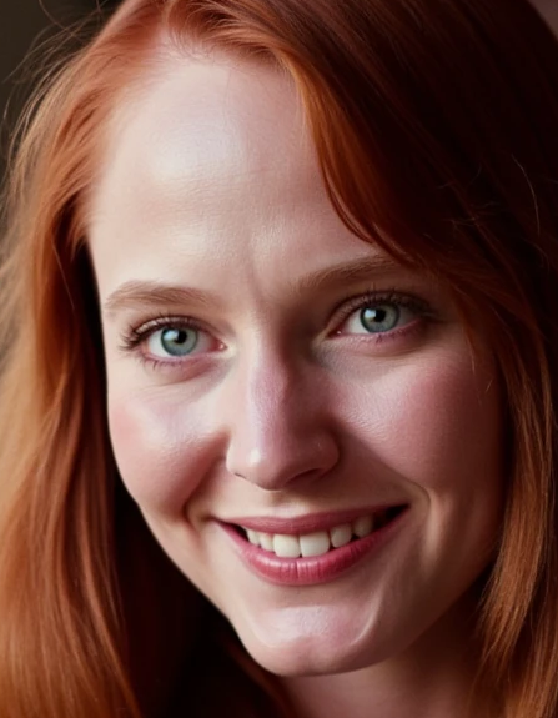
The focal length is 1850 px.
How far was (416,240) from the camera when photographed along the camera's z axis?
3.44 ft

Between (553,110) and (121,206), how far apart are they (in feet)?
0.89

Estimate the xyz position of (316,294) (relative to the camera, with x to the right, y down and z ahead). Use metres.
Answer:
(0.02, -0.04, 1.05)

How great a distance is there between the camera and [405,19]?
108 cm

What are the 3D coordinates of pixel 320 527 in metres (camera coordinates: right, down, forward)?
(0.02, 0.10, 1.08)

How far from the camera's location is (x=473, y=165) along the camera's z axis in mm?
1085

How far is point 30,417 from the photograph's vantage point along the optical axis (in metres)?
1.24

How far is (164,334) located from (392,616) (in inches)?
8.5

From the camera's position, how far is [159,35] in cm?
114

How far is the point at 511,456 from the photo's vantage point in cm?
112

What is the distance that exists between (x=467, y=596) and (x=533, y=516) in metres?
0.10

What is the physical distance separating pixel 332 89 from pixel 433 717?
426mm

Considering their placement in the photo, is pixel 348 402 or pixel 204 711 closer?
pixel 348 402

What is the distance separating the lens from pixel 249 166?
1.05 meters

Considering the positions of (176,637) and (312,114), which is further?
(176,637)

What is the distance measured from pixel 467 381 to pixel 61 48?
368mm

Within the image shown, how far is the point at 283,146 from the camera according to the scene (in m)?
1.04

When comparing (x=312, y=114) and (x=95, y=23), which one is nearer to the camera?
(x=312, y=114)

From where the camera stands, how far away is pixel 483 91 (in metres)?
1.09

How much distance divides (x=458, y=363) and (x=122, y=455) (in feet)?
0.71

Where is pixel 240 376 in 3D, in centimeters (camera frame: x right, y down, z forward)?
(-2, 1, 106)
